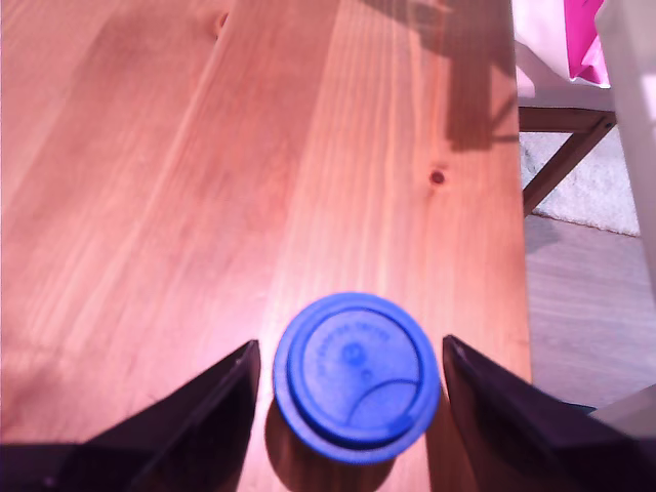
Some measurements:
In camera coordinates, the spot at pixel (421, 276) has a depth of 6.1 inches.
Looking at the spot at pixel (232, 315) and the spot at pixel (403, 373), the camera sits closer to the spot at pixel (403, 373).
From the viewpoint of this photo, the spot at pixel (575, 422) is 3.1 inches away.
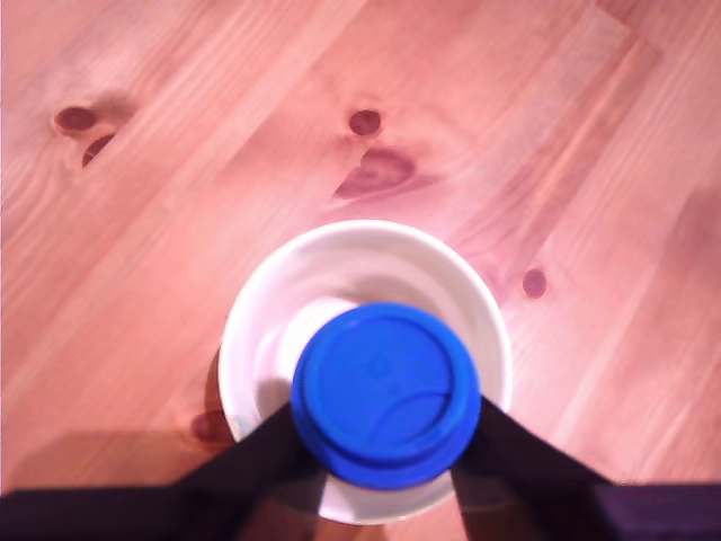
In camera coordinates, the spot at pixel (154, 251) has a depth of 8.7 inches.
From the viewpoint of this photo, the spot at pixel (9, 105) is 9.0 inches away.
